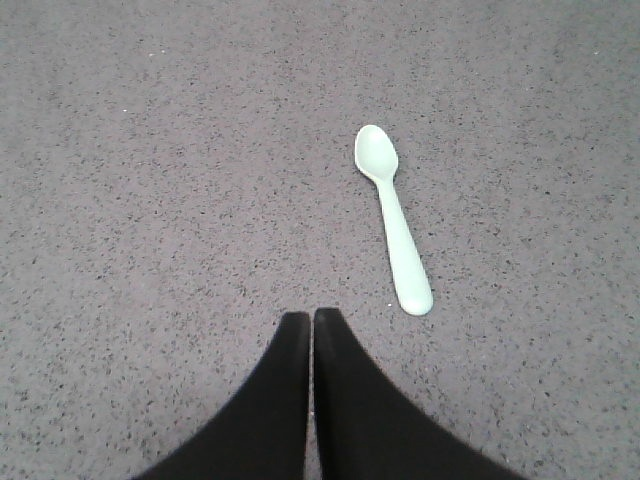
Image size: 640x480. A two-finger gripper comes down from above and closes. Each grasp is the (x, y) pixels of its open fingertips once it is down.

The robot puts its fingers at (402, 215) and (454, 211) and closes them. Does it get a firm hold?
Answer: No

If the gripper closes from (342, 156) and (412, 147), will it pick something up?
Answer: No

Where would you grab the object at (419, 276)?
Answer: [[365, 216], [413, 210]]

